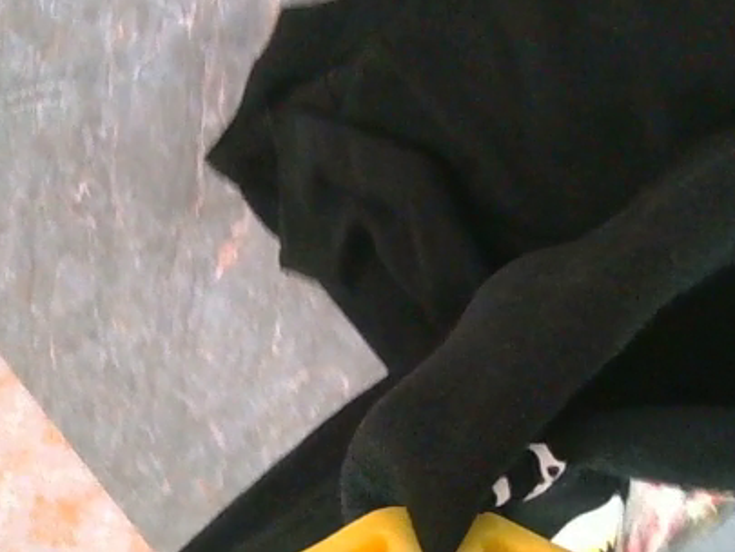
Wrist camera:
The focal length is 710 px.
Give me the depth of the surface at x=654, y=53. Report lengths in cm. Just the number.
22.3
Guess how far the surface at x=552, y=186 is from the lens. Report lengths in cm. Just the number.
26.0
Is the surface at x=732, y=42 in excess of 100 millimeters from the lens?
Yes.
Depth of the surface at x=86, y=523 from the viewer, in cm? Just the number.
73.1
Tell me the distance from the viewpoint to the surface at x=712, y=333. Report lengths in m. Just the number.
0.240
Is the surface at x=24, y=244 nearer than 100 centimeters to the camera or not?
Yes.
